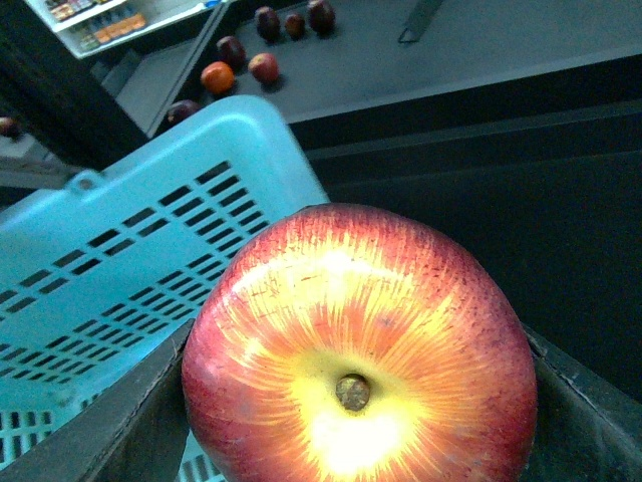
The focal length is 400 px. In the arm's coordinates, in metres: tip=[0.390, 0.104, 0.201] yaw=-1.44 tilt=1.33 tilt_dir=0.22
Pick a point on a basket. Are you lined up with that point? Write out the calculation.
Basket: at (114, 258)
Where the gripper would land if it went straight down: (352, 335)
Error right in the picture: about -0.197 m
Error up in the picture: about 0.146 m
Picture right, in the arm's axes = (cos(yaw), sin(yaw)) = (cos(-1.44), sin(-1.44)) = (0.130, -0.991)
Picture up, in the arm's axes = (-sin(yaw), cos(yaw)) = (0.991, 0.130)
Move = error right * picture right + error up * picture up = -0.197 * (0.130, -0.991) + 0.146 * (0.991, 0.130) = (0.119, 0.214) m
Goal = tip + move = (0.390, 0.104) + (0.119, 0.214) = (0.509, 0.318) m
Length of the move = sqrt(0.119^2 + 0.214^2) = 0.245 m
Lined up (within 0.02 m)? 0.245 >= 0.02, so no
